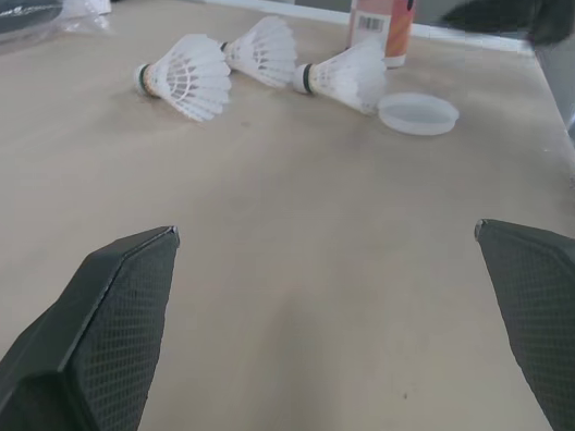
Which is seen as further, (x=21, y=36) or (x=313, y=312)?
(x=21, y=36)

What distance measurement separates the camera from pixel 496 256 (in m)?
0.092

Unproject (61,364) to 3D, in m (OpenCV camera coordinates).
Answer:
(-0.029, 0.019, 0.055)

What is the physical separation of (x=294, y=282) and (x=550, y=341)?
0.132 m

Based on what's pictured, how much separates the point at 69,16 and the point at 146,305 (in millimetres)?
512

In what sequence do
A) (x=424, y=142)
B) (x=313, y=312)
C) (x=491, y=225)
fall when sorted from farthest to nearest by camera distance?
(x=424, y=142), (x=313, y=312), (x=491, y=225)

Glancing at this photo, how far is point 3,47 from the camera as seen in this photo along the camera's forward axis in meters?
0.424

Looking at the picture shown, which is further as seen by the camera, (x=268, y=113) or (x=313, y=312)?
(x=268, y=113)

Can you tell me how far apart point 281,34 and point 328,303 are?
0.916 ft

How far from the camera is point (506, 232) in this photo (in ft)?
0.289

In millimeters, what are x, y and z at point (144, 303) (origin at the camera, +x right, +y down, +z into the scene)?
(-26, 16, 77)

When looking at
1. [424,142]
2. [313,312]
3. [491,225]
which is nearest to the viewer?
[491,225]

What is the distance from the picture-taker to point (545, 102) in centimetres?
44.9

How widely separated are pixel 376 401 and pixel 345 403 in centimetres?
1.1

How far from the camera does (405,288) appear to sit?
0.199 meters

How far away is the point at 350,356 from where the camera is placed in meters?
0.167

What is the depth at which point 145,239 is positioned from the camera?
0.267 feet

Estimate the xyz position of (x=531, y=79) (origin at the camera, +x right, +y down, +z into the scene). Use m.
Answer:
(0.293, -0.163, 0.510)

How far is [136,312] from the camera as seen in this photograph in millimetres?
74

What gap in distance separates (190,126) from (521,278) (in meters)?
0.296

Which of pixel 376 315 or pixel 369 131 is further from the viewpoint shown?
pixel 369 131

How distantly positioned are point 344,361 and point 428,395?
0.107 feet

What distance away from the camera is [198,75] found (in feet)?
1.040
